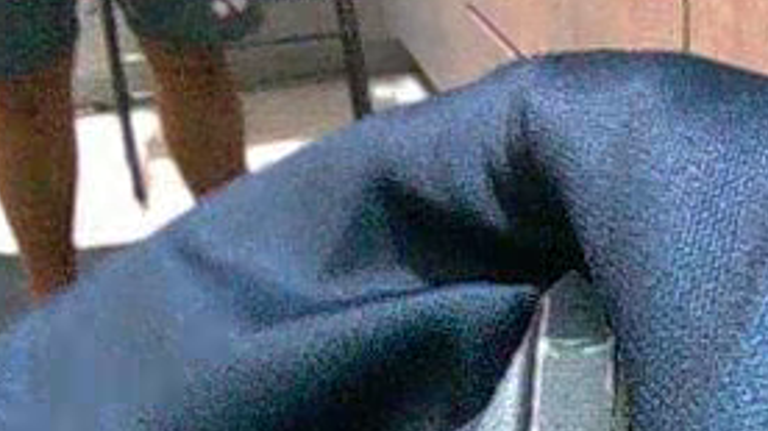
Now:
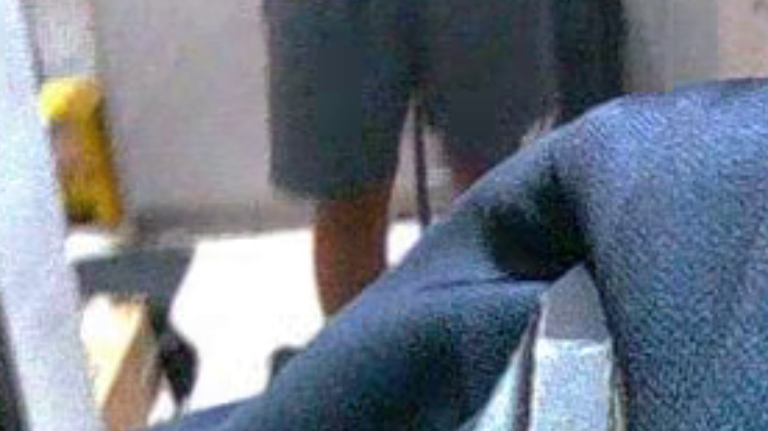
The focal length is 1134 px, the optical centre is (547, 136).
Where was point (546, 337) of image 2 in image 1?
on the gripper
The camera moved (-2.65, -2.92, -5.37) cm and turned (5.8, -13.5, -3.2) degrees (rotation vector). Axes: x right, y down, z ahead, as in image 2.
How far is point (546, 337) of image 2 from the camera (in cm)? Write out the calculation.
Match in image 1: it moves with the camera, so can't triangulate
Depth ≈ 9.0 cm
